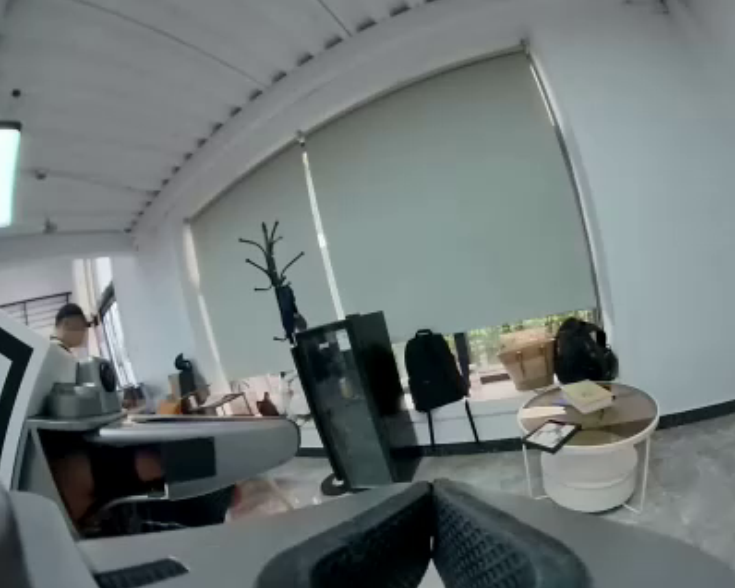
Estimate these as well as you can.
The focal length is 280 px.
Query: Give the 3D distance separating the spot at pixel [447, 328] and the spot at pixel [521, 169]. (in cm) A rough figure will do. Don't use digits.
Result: One hundred eighteen centimetres.
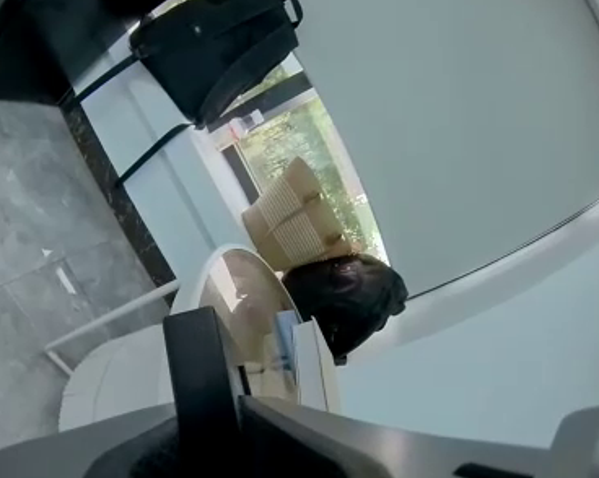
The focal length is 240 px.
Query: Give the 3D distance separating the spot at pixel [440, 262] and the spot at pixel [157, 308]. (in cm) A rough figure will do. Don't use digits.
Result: One hundred thirteen centimetres.
